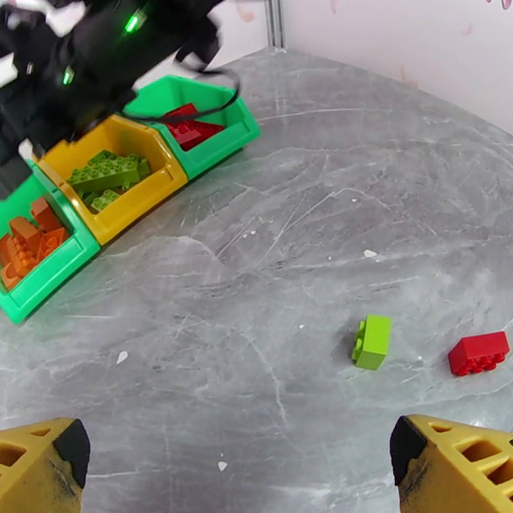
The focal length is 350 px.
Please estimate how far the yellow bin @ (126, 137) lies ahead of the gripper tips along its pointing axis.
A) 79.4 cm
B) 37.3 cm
B) 37.3 cm
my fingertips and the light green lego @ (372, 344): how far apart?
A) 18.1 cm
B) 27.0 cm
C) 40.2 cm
A) 18.1 cm
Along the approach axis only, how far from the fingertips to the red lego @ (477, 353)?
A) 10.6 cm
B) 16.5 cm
A) 10.6 cm
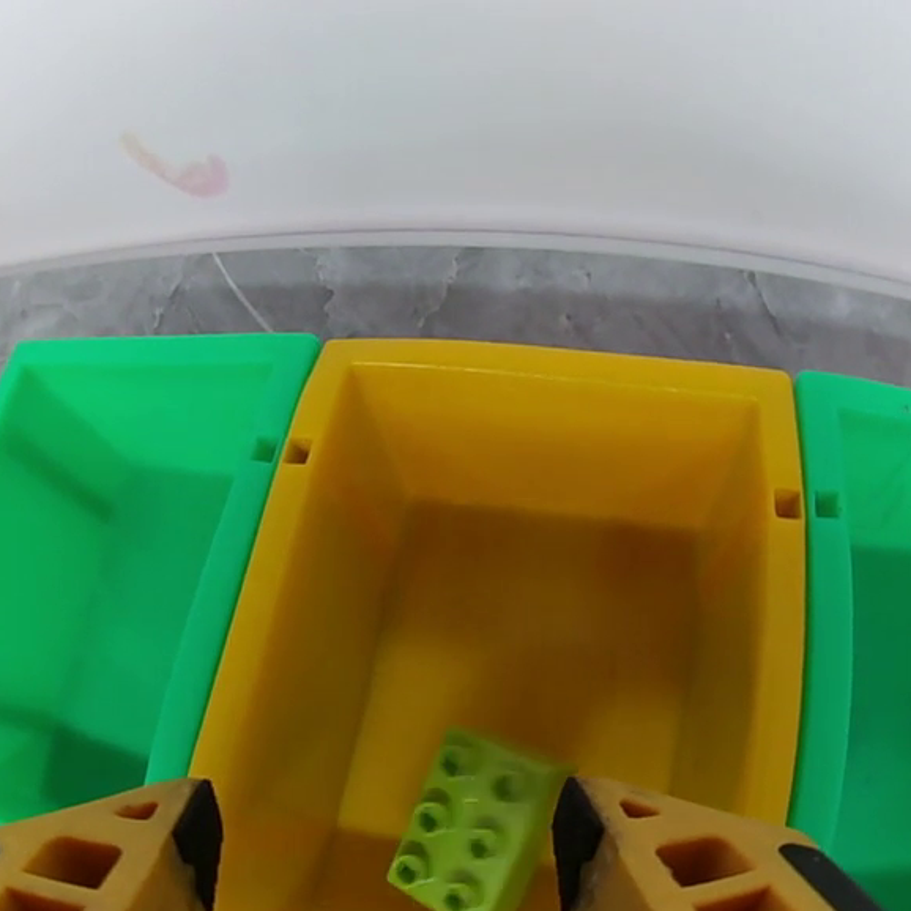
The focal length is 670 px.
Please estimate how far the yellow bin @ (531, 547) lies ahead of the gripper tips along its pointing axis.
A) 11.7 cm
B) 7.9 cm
A) 11.7 cm
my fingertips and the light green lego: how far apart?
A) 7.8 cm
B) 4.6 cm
A) 7.8 cm
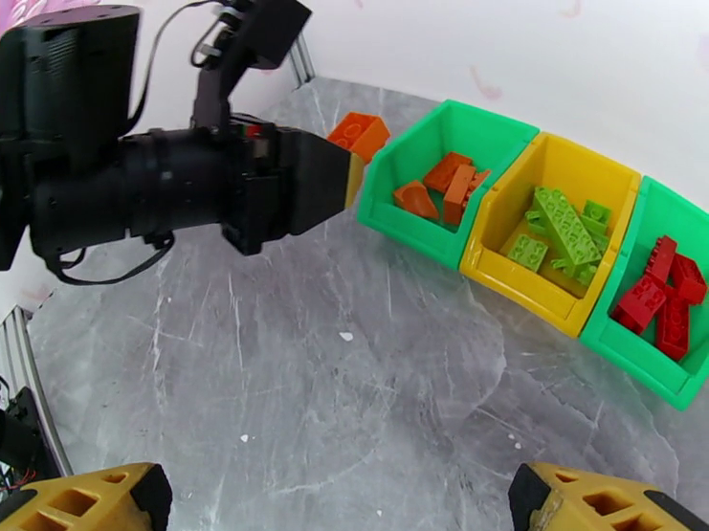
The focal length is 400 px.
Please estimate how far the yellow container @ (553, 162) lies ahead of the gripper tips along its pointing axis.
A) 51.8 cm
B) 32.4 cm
B) 32.4 cm
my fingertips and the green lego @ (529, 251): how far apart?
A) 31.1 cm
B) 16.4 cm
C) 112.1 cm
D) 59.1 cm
A) 31.1 cm
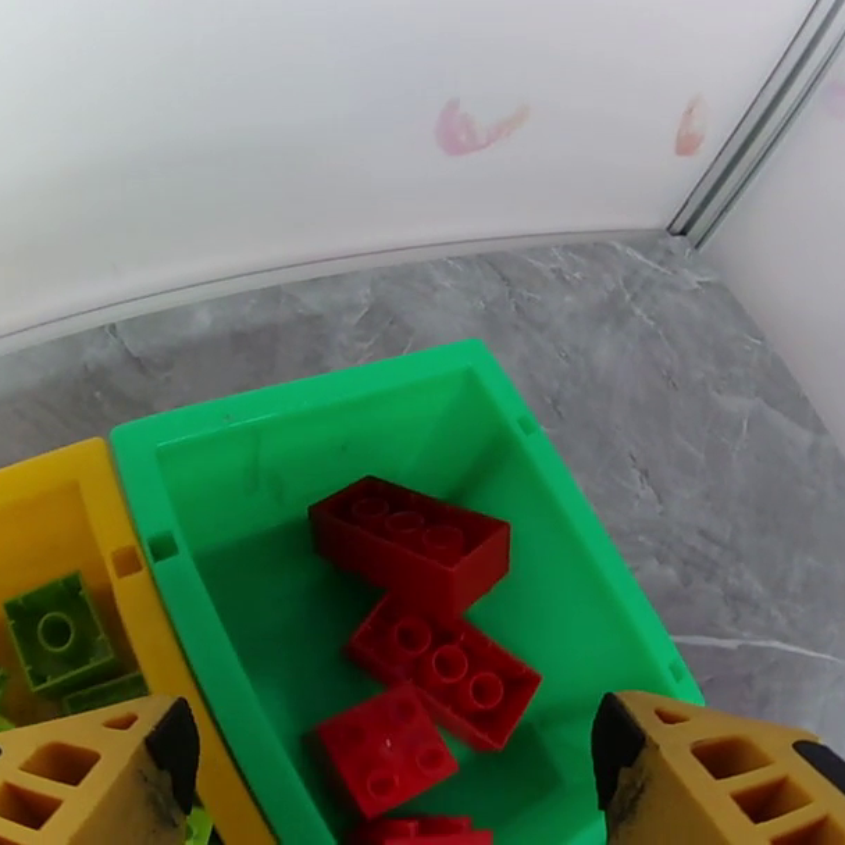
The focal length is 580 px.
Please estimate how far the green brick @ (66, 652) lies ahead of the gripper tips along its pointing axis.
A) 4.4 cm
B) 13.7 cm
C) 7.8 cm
A) 4.4 cm
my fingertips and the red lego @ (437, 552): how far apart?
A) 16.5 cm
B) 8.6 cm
B) 8.6 cm
